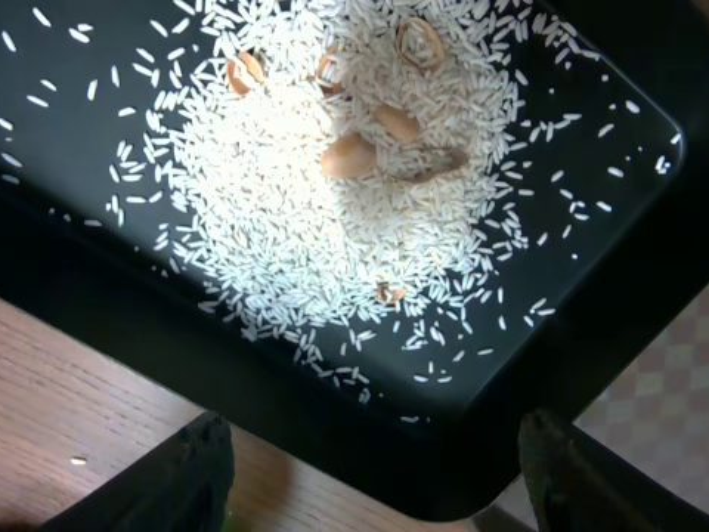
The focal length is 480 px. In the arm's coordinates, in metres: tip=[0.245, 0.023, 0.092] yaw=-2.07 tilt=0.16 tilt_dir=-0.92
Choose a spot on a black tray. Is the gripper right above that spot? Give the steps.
Black tray: pixel (436, 467)
Where the gripper would land: (354, 276)
Error right in the image ≈ 0.034 m
Error up in the image ≈ -0.084 m
Image right, in the arm's axes = (cos(yaw), sin(yaw)) = (cos(-2.07), sin(-2.07)) = (-0.479, -0.878)
Image up, in the arm's axes = (-sin(yaw), cos(yaw)) = (0.878, -0.479)
Move = error right * image right + error up * image up = 0.034 * (-0.479, -0.878) + (-0.084) * (0.878, -0.479) = (-0.090, 0.010) m
New position = tip + move = (0.245, 0.023) + (-0.090, 0.010) = (0.155, 0.033) m
Length of the move = sqrt((-0.090)^2 + 0.010^2) = 0.091 m
Lined up (within 0.02 m)? 0.091 >= 0.02, so no
